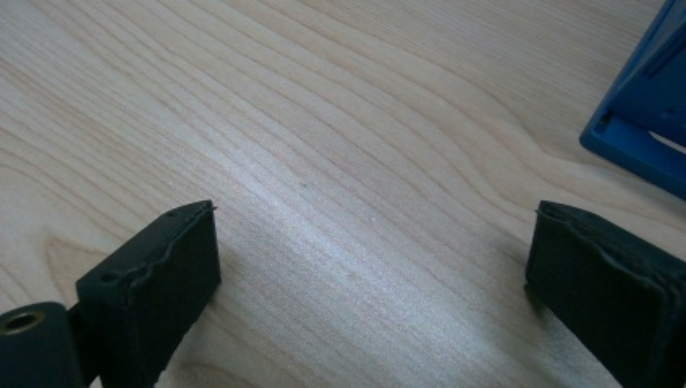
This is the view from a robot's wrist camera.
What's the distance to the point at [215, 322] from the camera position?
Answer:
Depth: 3.6 in.
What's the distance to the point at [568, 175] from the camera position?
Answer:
Depth: 4.5 in.
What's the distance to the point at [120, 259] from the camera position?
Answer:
Depth: 2.4 in.
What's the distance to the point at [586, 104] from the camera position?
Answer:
Depth: 5.0 in.
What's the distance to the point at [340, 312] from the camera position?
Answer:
Depth: 3.7 in.
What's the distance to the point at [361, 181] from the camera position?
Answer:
Depth: 4.4 in.
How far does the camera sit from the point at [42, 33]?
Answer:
Approximately 5.8 in.
